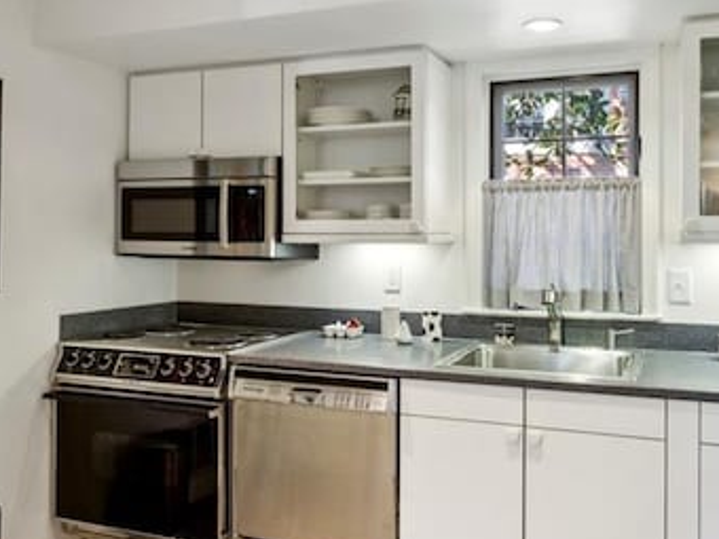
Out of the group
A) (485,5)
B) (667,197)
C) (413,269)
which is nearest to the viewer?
(485,5)

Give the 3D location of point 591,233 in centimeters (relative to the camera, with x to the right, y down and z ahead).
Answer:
(95, -15, 274)

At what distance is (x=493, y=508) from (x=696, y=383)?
781 mm

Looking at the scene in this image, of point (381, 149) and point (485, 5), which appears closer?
point (485, 5)

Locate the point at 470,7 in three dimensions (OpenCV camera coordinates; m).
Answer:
(0.37, -0.87, 2.22)

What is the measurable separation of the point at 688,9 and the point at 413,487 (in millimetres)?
1873

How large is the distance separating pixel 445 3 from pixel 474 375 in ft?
4.03

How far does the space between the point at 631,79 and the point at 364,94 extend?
114cm

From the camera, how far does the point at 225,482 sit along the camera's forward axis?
8.93ft

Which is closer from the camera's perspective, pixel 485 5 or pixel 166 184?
pixel 485 5

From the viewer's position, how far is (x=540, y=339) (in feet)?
9.37

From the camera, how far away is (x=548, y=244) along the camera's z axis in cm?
281

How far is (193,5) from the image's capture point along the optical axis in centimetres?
253

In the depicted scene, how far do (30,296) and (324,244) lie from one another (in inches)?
46.9

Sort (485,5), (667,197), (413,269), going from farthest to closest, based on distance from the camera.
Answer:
(413,269), (667,197), (485,5)

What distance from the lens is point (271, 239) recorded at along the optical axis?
9.80ft

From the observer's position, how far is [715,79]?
90.0 inches

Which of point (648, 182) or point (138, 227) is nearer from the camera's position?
point (648, 182)

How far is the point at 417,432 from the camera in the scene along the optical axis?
2406mm

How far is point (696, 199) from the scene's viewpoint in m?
2.30

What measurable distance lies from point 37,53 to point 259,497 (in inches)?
78.0

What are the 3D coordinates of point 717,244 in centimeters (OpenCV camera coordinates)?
(134, -9, 245)

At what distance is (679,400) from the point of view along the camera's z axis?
203cm
